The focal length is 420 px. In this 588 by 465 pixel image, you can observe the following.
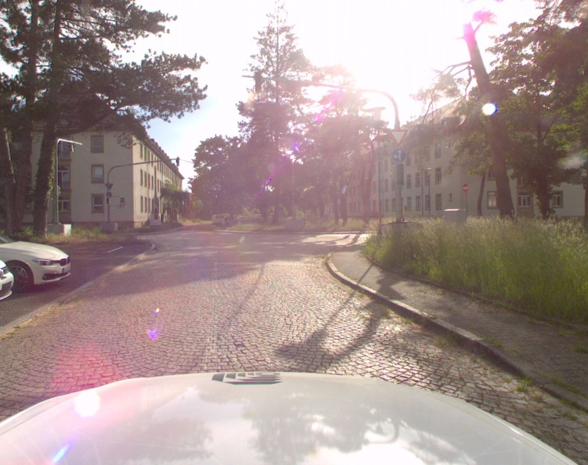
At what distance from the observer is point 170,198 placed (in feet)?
217

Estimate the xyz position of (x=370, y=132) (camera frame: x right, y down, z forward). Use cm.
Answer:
(646, -872, 3760)

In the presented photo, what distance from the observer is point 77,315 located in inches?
254

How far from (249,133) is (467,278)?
133 feet

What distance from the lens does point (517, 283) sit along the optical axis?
24.2 feet

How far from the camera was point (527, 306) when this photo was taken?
6.51 meters

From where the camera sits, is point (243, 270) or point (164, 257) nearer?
point (243, 270)

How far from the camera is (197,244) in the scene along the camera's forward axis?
2271 cm

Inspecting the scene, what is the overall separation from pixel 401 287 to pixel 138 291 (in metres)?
5.40

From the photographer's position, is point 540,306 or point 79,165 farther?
point 79,165

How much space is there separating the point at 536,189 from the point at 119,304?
2740cm

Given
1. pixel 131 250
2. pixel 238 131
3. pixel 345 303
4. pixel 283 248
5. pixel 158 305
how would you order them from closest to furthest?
pixel 158 305
pixel 345 303
pixel 131 250
pixel 283 248
pixel 238 131

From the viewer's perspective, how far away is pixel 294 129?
1618 inches

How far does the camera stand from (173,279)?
10105 millimetres

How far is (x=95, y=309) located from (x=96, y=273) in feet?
16.7

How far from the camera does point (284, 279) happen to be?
10.3 meters

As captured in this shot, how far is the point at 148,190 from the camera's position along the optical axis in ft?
189

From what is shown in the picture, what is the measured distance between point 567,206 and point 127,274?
59.6 m

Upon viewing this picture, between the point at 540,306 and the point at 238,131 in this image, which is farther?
the point at 238,131

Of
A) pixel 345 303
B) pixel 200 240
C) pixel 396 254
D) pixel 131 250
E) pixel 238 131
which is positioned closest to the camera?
pixel 345 303

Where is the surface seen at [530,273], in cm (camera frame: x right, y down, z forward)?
(370, 63, 725)

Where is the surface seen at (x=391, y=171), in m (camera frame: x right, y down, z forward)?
(16.36, -10.45, 74.97)

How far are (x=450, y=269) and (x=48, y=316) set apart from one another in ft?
24.5
